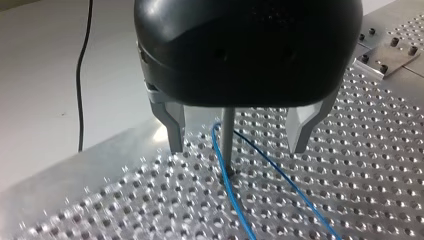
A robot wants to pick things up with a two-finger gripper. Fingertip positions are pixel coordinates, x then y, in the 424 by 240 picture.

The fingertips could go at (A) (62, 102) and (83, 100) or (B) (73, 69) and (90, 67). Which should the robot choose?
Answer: B

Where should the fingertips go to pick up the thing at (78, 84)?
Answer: [[73, 64], [91, 63]]

